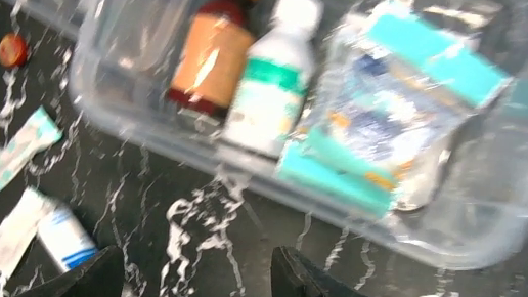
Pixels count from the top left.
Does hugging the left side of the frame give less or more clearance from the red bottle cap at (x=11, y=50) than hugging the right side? less
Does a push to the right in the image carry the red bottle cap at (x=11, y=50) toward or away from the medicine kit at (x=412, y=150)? toward
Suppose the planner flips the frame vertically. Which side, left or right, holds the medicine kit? right
